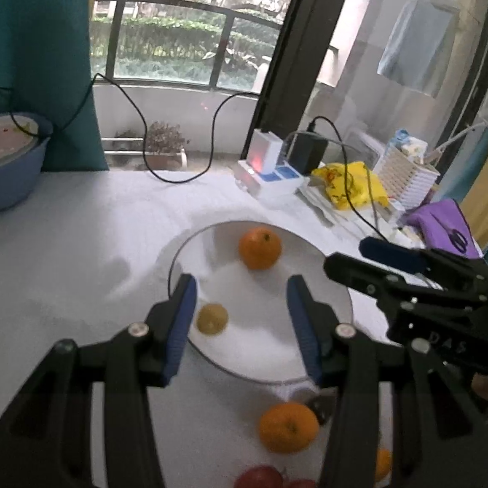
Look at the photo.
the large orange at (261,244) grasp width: 0.04 meters.
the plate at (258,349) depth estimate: 0.20 meters.
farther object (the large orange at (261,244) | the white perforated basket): The white perforated basket.
